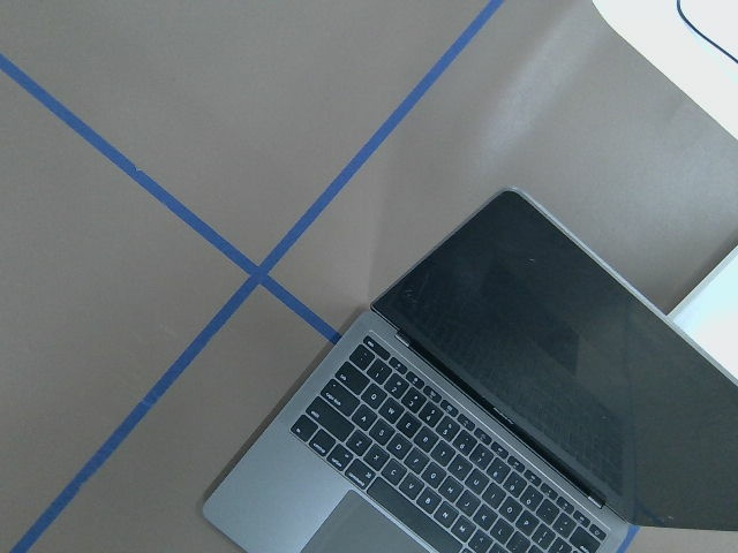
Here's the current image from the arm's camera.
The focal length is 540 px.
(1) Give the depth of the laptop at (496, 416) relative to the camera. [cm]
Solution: 46.8cm
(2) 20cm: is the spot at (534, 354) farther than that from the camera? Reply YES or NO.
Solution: YES
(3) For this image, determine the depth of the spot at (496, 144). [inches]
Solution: 19.5in
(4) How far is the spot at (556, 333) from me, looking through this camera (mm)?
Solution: 348mm
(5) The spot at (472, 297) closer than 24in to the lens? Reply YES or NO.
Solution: YES
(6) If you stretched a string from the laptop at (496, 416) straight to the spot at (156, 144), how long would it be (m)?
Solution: 0.375m
